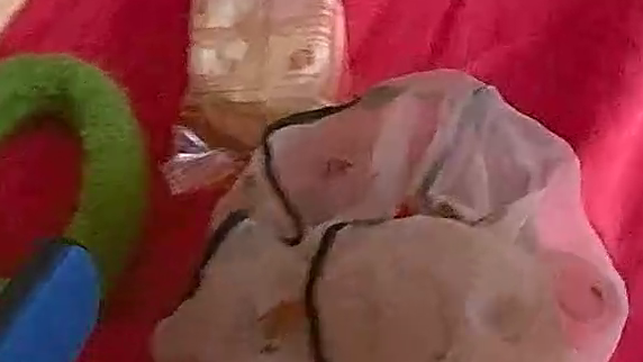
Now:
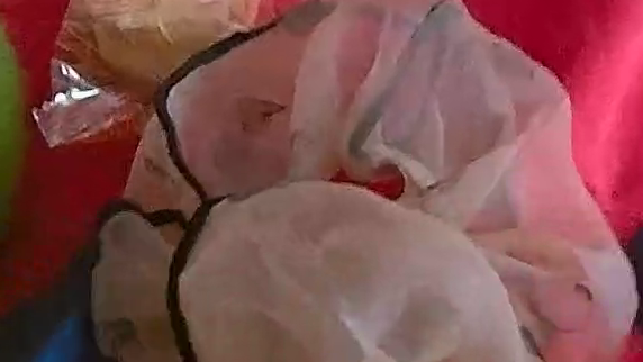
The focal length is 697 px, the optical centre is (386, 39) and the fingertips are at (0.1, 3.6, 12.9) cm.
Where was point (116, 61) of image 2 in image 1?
[226, 127]
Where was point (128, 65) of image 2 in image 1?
[239, 132]
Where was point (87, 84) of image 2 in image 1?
[204, 146]
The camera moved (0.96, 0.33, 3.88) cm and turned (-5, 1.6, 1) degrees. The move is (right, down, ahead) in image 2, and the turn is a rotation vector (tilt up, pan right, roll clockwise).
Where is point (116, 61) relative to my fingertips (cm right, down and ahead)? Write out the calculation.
Same point in image 1: (226, 127)
Lens distortion: too large to triangulate
Depth by eye ≈ 13.0 cm
Right of the camera ≈ -5.3 cm
Down from the camera ≈ 0.4 cm
From the fingertips = (right, down, depth) − fingertips = (-5.3, 0.4, 13.0) − (0.1, 3.6, 12.9) = (-5.4, -3.2, 0.1) cm
Between the fingers? no
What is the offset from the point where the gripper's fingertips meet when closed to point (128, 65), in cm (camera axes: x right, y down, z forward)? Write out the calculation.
Same point in image 1: (239, 132)
Lens distortion: too large to triangulate
Depth by eye ≈ 13.0 cm
Right of the camera ≈ -5.1 cm
Down from the camera ≈ 0.5 cm
From the fingertips = (right, down, depth) − fingertips = (-5.1, 0.5, 13.0) − (0.1, 3.6, 12.9) = (-5.2, -3.1, 0.1) cm
Between the fingers? no
